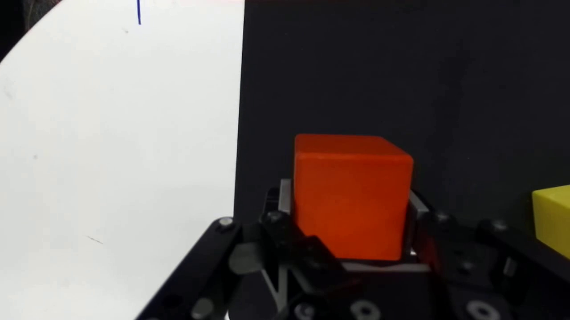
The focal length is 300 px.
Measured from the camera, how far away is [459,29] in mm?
268

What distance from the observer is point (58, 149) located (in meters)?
0.337

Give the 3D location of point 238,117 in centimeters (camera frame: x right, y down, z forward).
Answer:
(-4.2, -4.2, 30.7)

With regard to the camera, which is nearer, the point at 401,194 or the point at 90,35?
the point at 401,194

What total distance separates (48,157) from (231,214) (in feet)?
0.705

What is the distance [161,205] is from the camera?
13.27 inches

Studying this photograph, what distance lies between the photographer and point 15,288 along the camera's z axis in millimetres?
384

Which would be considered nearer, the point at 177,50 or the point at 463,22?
the point at 463,22

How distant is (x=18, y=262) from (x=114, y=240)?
0.135m

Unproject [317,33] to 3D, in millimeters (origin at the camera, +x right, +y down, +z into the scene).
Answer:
(34, -117, 282)

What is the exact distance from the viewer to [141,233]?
34.7 cm

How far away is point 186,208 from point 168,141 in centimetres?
7.6

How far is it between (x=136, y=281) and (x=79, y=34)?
0.278 meters

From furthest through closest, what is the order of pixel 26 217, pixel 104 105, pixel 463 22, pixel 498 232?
pixel 26 217 > pixel 104 105 > pixel 463 22 > pixel 498 232

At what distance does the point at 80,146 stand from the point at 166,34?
0.156 m

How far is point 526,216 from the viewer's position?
11.52 inches

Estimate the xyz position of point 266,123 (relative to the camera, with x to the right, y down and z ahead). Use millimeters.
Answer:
(-14, -36, 304)

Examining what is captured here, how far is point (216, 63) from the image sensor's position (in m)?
0.298

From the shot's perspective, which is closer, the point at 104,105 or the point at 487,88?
the point at 487,88

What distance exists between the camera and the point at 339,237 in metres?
0.145

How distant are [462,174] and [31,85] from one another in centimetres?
45.0

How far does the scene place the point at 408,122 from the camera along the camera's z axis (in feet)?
0.946

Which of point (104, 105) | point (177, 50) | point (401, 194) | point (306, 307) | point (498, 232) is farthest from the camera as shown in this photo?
point (104, 105)
